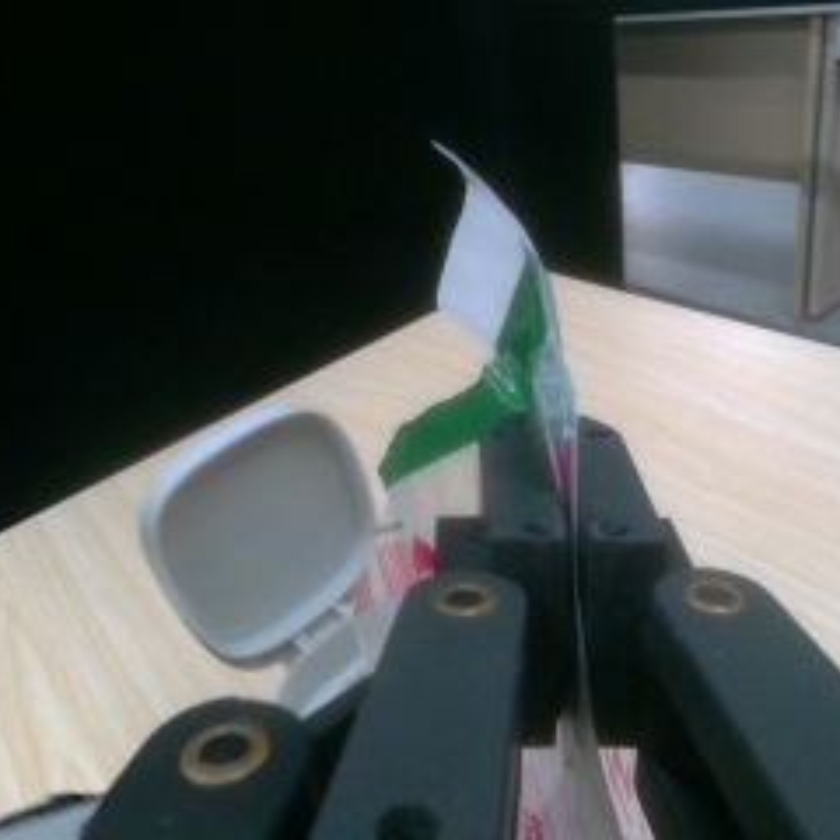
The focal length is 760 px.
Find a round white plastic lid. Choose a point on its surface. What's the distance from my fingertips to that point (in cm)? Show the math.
Where the fingertips would meet: at (531, 464), depth ≈ 11.2 cm
Round white plastic lid: at (257, 512), depth ≈ 24.4 cm
Forward = object depth - fingertip depth = 24.4 - 11.2 = 13.2 cm
Right of the fingertips ≈ -7.7 cm
Down from the fingertips ≈ 2.3 cm
Total distance = sqrt(forward^2 + right^2 + down^2) = sqrt(13.2^2 + (-7.7)^2 + 2.3^2) = 15.5 cm
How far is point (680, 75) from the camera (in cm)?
177.8
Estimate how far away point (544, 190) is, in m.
1.35
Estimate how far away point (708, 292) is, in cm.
202.0
